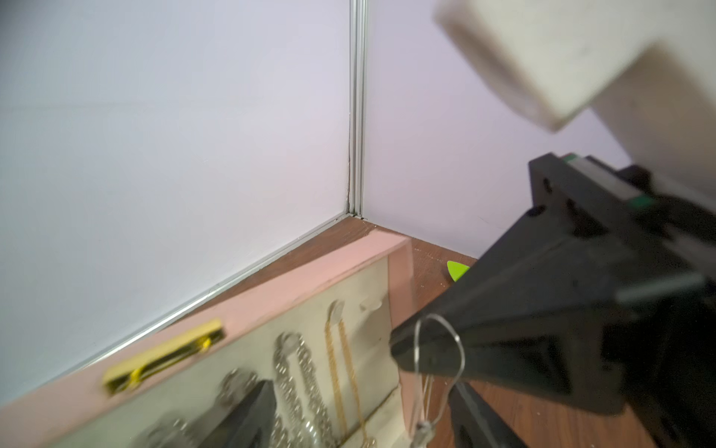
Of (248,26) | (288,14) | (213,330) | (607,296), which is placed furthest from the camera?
(288,14)

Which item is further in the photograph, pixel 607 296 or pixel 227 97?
pixel 227 97

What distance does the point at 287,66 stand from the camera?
0.463 meters

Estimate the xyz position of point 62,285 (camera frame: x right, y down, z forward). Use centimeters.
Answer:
(-39.3, 5.4, 33.1)

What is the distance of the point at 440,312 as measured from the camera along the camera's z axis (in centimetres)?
10.4

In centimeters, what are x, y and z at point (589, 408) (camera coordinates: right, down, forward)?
(8.7, 5.9, 9.4)

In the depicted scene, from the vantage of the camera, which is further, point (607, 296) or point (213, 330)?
point (213, 330)

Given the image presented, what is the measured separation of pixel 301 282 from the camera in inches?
4.55

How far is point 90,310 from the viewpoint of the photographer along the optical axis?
14.13 inches

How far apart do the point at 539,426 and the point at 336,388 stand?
0.285 m

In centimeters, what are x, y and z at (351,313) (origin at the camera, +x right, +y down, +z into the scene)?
(-0.4, 3.8, 14.1)

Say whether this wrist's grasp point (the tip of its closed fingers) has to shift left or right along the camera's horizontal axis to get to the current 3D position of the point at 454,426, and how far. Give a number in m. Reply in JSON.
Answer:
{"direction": "right", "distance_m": 0.033}

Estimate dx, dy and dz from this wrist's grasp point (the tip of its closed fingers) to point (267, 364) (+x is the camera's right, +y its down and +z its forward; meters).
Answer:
(-0.041, 0.001, 0.017)

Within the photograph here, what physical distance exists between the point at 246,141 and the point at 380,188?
1.135 feet

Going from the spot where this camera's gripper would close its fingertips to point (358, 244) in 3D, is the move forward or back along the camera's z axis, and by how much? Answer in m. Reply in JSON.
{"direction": "forward", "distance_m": 0.050}

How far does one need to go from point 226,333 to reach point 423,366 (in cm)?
8.1

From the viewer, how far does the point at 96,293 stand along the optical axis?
35.9 cm

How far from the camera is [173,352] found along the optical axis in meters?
0.080

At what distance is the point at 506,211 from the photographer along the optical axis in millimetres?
530

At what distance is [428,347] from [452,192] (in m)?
0.527

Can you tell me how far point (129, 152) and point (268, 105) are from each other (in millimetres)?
224

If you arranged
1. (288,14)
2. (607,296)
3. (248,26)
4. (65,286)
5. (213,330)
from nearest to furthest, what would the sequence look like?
(607,296), (213,330), (65,286), (248,26), (288,14)

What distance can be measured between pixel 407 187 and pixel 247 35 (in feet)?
1.384

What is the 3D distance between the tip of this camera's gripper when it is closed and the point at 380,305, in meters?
0.063

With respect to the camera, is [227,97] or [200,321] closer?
[200,321]

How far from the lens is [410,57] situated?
0.521 metres

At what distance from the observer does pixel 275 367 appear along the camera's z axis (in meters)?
0.115
